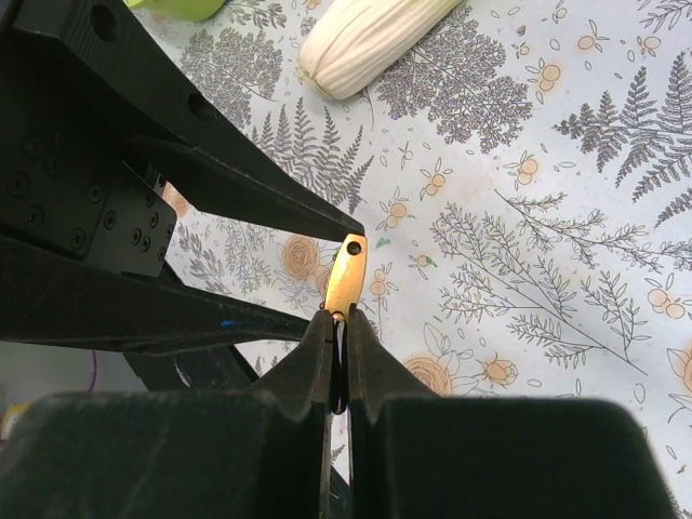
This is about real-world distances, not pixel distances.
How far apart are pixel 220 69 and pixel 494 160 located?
30.0 cm

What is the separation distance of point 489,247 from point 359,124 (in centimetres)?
14.3

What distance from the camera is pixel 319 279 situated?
0.355 meters

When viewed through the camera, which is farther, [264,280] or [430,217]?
[264,280]

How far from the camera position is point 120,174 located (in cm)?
13.6

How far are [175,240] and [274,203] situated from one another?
346mm

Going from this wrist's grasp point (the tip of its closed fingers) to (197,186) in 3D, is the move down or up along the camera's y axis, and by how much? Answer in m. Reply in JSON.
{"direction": "up", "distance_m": 0.047}

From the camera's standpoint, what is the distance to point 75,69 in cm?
10.0

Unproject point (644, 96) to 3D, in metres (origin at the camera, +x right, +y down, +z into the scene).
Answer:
(0.170, -0.096, 0.239)

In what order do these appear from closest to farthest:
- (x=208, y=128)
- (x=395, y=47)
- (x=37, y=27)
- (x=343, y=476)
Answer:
(x=37, y=27) → (x=208, y=128) → (x=395, y=47) → (x=343, y=476)

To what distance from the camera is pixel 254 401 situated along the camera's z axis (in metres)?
0.040

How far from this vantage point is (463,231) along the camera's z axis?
29.2 cm

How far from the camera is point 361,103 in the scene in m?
0.339

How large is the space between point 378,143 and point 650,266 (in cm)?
19.7

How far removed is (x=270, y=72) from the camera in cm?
39.2

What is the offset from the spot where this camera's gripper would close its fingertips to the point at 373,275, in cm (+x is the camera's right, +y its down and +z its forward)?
(2.2, -1.1, 17.9)

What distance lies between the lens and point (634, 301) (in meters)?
0.239

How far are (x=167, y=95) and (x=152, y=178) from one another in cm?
4.6

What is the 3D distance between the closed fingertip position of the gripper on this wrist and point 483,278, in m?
0.164

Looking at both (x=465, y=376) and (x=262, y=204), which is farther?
(x=465, y=376)

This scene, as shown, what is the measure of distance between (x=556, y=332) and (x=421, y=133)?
165 millimetres

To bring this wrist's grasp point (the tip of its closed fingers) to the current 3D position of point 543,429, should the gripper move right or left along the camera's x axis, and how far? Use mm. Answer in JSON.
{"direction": "right", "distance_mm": 17}

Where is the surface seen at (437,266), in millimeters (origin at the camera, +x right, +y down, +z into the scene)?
(64, 2, 301)

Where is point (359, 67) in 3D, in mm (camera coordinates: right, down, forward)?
(10, -143, 308)

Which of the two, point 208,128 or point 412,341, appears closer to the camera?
point 208,128

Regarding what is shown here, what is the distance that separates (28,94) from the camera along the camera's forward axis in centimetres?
9.7

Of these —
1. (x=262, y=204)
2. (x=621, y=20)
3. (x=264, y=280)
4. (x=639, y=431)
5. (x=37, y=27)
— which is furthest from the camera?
(x=264, y=280)
